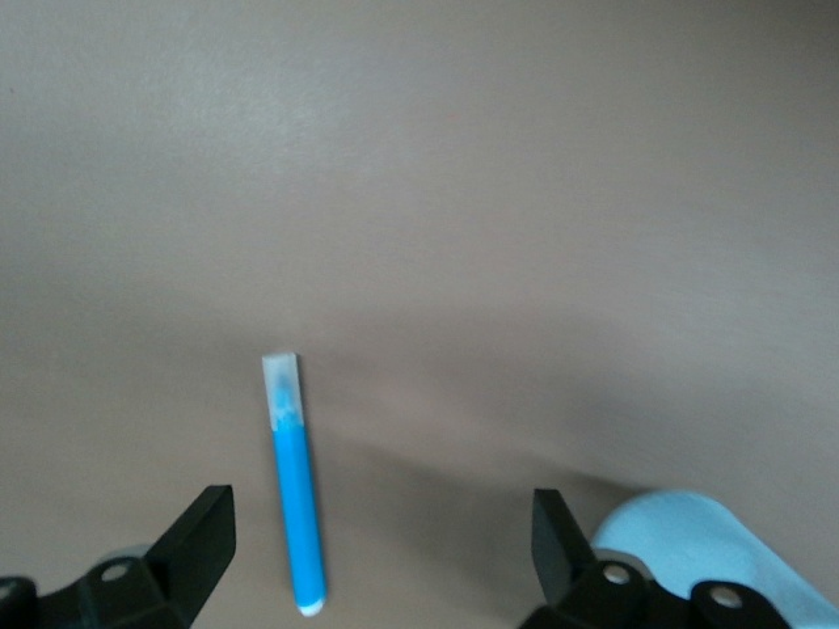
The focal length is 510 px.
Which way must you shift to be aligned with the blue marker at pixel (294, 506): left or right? Left.
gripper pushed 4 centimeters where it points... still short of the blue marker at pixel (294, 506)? Yes.
